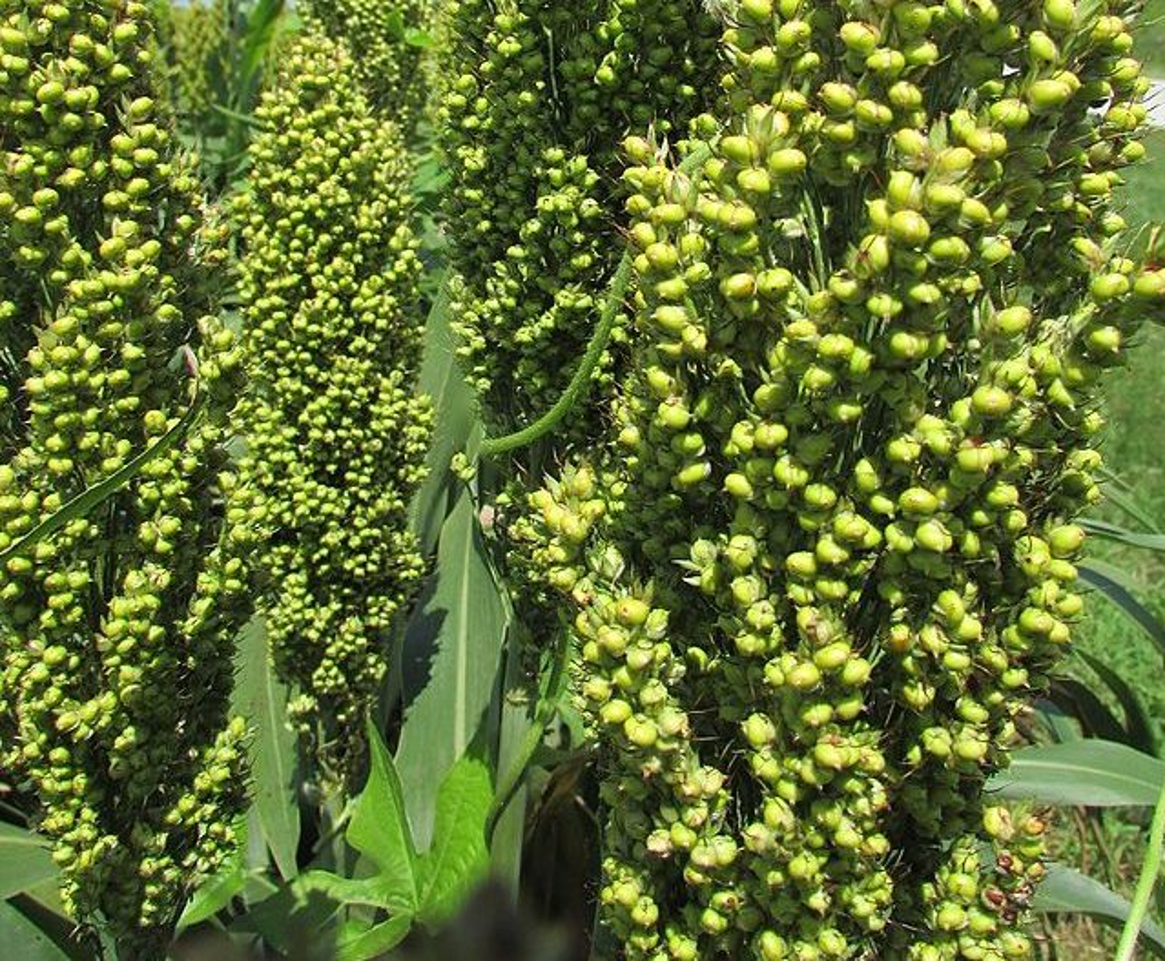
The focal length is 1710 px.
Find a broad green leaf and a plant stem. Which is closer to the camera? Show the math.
Broad green leaf: at (451, 666), depth ~ 63.8 cm
Plant stem: at (587, 356), depth ~ 41.7 cm
Depths: 41.7 < 63.8
Closer: plant stem
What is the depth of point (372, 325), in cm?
58.3
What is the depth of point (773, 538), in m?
0.388
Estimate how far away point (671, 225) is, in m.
0.382
